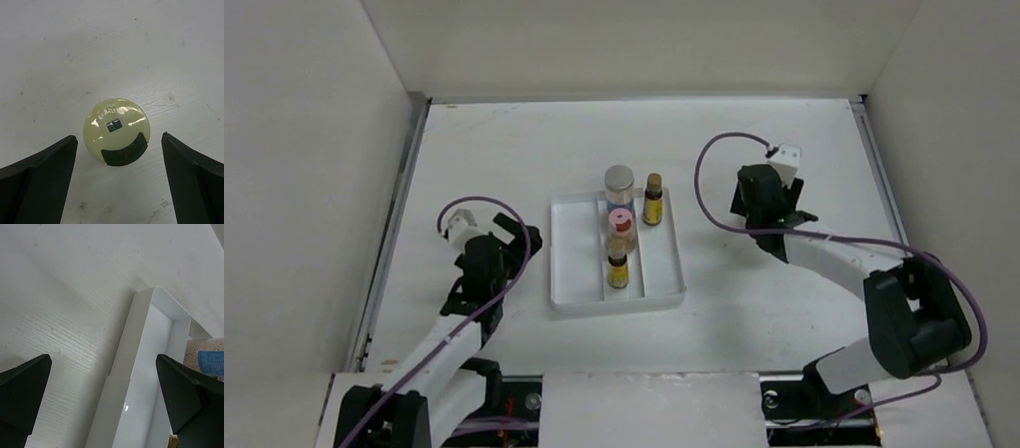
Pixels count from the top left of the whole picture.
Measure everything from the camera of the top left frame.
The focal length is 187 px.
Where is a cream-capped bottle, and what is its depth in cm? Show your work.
Position in the image: (116, 130)
Edge pixels: (83, 132), (150, 132)
Apparent size = 150 − 83 = 67 px
True size ≈ 4.6 cm
Distance = focal length × true size ÷ apparent size = 187 × 4.6 ÷ 67 = 12.8 cm
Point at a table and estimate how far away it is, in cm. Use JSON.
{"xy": [185, 56], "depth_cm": 25.1}
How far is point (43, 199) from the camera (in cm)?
9.1
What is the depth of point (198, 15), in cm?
26.2
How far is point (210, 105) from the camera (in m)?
0.24
